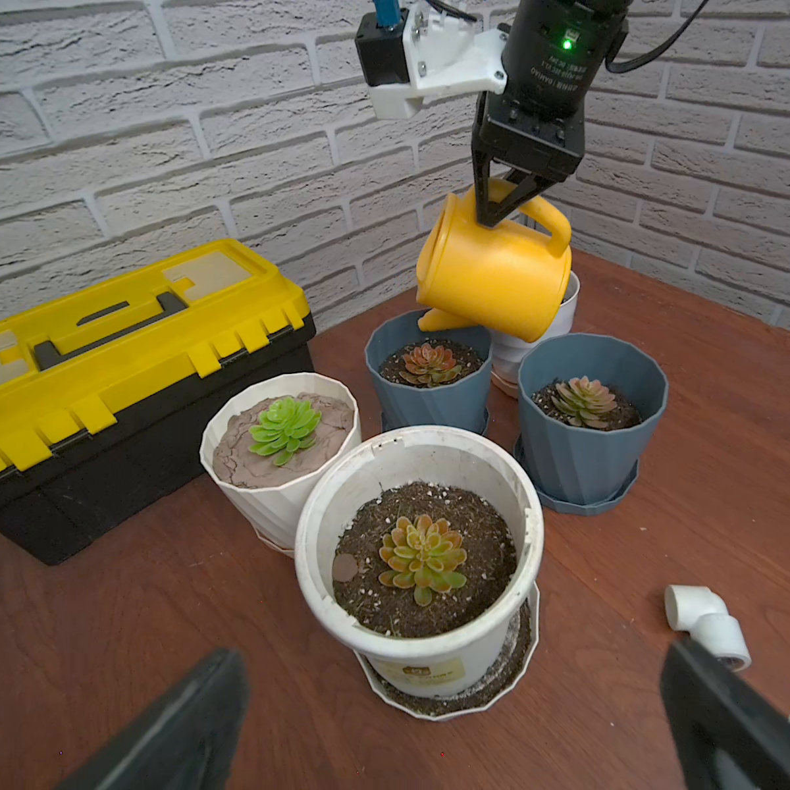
1. Give me the side offset to the small white pot @ [267, 505], measured from the fingertips. Measure in centimeters. No need to be exact. Spell it out.
left by sixteen centimetres
2. Before grasping the yellow watering can @ [491, 275], what lateral and vertical alignment move is needed, in centimeters? No need to be exact. Spell it out.
right by three centimetres, then up by one centimetre
3. What's the straight-line gap from fingertip to the yellow-green succulent @ [421, 552], in centimeters? No need to be exact. Spell it out.
twenty-two centimetres
4. What's the along-axis gap between the gripper tips and the small white pot @ [267, 505], in centimeters? No need to be exact. Spell it out.
twenty-three centimetres
